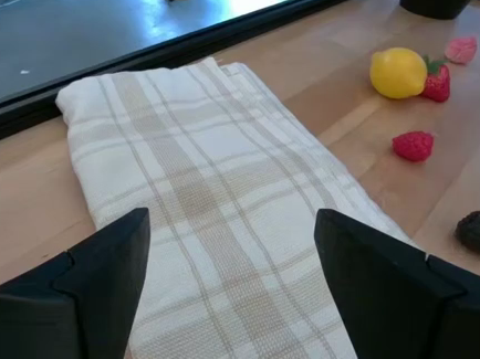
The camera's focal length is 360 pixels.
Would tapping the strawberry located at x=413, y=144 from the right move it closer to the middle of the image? yes
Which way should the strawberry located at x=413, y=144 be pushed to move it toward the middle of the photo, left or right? left
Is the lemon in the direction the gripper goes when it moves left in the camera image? no
